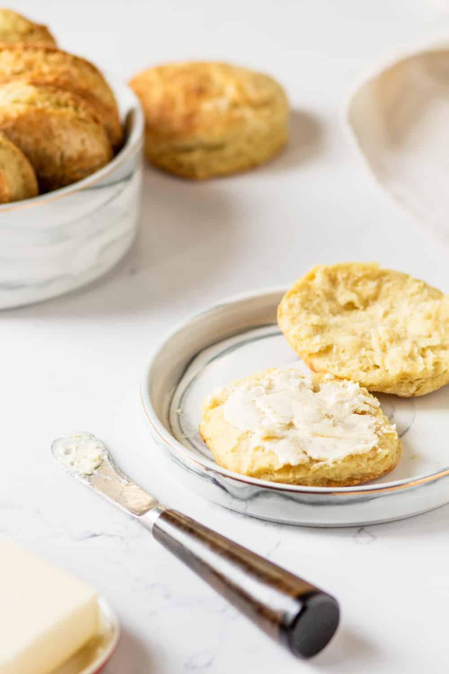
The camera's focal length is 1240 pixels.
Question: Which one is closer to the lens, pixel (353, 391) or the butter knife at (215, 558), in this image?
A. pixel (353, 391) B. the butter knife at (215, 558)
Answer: B. the butter knife at (215, 558)

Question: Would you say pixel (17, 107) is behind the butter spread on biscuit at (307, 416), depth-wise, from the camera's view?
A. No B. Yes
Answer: B. Yes

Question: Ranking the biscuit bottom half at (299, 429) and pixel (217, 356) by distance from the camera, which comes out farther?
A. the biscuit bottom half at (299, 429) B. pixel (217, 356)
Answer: B. pixel (217, 356)

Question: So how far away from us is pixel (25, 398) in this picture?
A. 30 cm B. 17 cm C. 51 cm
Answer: C. 51 cm

